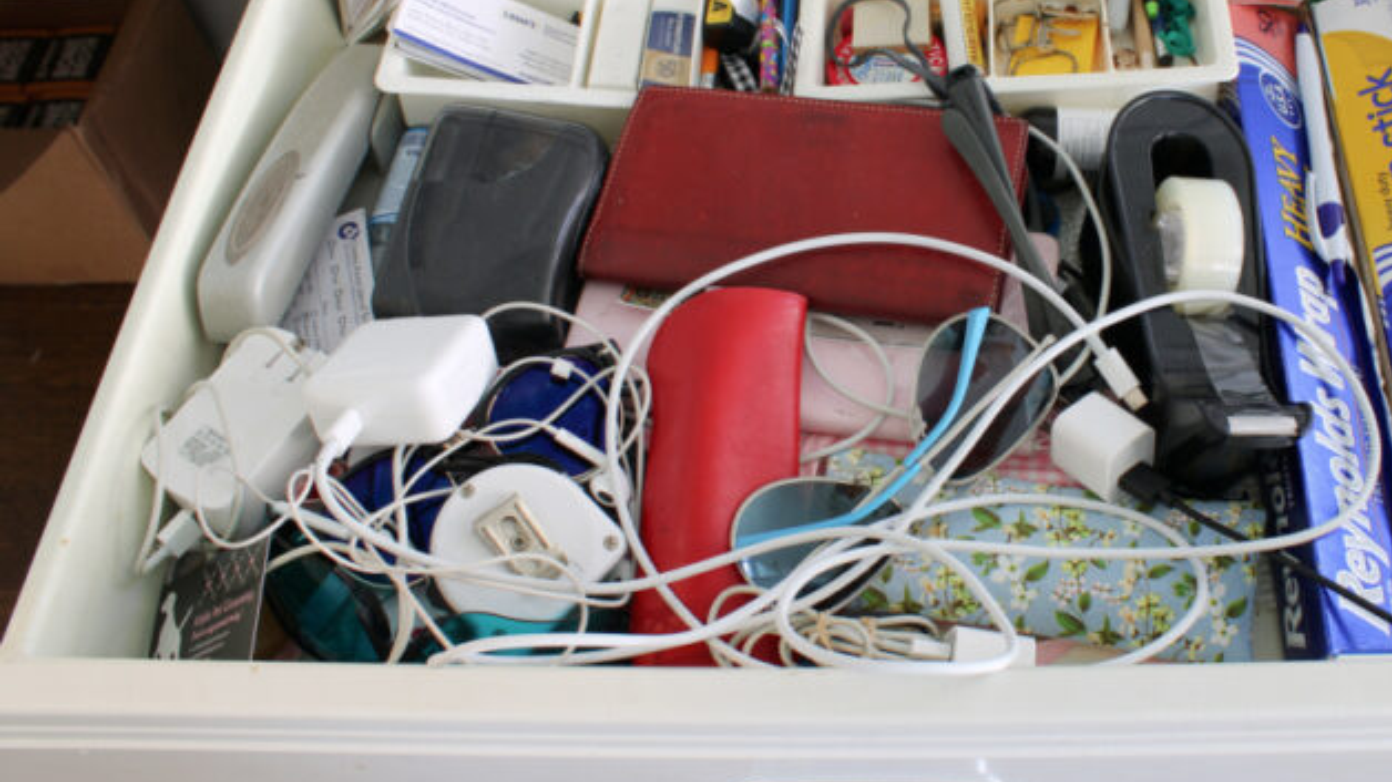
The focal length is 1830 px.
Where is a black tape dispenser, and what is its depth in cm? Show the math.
Position in the image: (1175, 251)
Endpoints: (1162, 91), (1224, 490)
Apparent size = √((1224 - 1162)² + (490 - 91)²) = 404 px
Physical size ≈ 17.2 cm
Distance = focal length × physical size / apparent size = 1830 × 17.2 / 404 = 77.9 cm
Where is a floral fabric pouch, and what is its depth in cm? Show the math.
Position in the image: (1069, 581)
Endpoints: (825, 470), (1251, 599)
Apparent size = √((1251 - 825)² + (599 - 470)²) = 445 px
Physical size ≈ 18.3 cm
Distance = focal length × physical size / apparent size = 1830 × 18.3 / 445 = 75.3 cm
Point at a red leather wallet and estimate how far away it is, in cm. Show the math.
Position in the image: (792, 193)
Endpoints: (606, 180), (1000, 220)
Apparent size = √((1000 - 606)² + (220 - 180)²) = 396 px
Physical size ≈ 18.0 cm
Distance = focal length × physical size / apparent size = 1830 × 18.0 / 396 = 83.2 cm
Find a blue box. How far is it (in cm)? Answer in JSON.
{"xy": [1317, 377], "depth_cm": 77.4}
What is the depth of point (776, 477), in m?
0.772
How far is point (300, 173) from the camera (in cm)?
83.6
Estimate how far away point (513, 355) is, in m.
0.836
